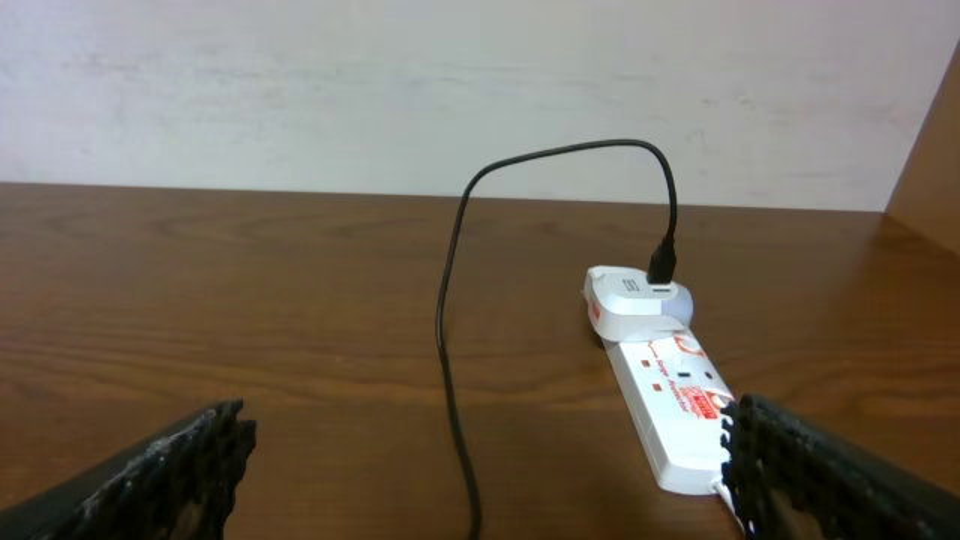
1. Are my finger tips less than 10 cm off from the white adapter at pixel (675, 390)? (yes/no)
No.
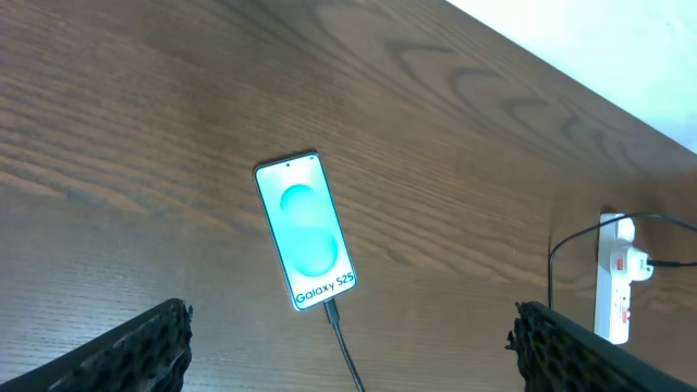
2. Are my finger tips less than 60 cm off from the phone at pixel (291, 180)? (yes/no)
Yes.
